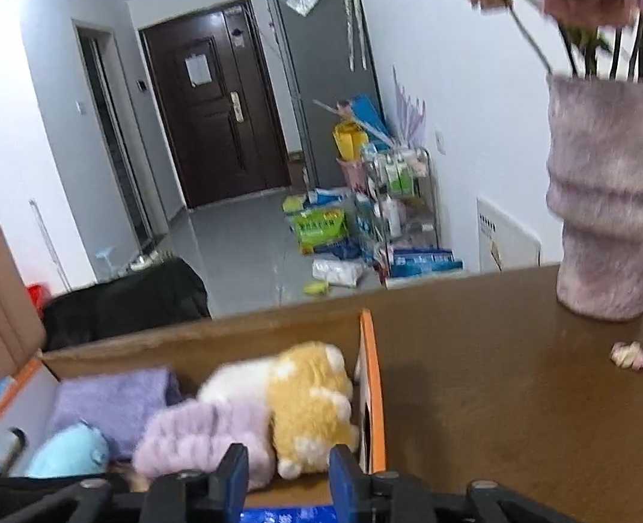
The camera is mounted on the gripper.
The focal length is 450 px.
What's the depth to the brown table seen at (559,409)?
A: 1032 mm
B: 679 mm
C: 294 mm
D: 447 mm
Answer: C: 294 mm
How far into the scene is the fuzzy pink vase seen at (607,204), counting from the camera?
A: 342 mm
B: 672 mm
C: 1321 mm
D: 174 mm
Answer: A: 342 mm
In terms of depth, which comes first from the camera: the purple towel seen at (114,403) or pixel (98,0)?
A: pixel (98,0)
B: the purple towel seen at (114,403)
Answer: B: the purple towel seen at (114,403)
How far does the yellow-and-white plush seen at (306,397) lie from the point of view of this shot?
A: 128 mm
B: 282 mm
C: 620 mm
D: 1365 mm
Answer: B: 282 mm
How far is the box seen at (369,391) from me, looking through this camera?
A: 124 mm
B: 60 mm
C: 256 mm
Answer: C: 256 mm
Roughly how far is the box seen at (369,391) from the fuzzy pink vase seen at (607,204) in the actual scene?
A: 279 mm
B: 486 mm
Answer: A: 279 mm
